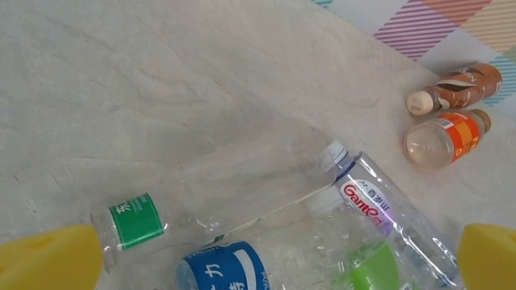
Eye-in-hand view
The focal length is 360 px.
How far must I translate sideways so my jaws align with the bottle located at (437, 141)? Use meters. Use a full sentence.
The off-center distance of the bottle located at (437, 141) from the gripper centerline is 0.187 m to the right.
Robot, how far forward along the tool axis is the bottle located at (437, 141) from your fingertips? Use meters. Use a full sentence.
Measured along the approach axis, the fingertips are short of the bottle located at (437, 141) by 0.288 m.
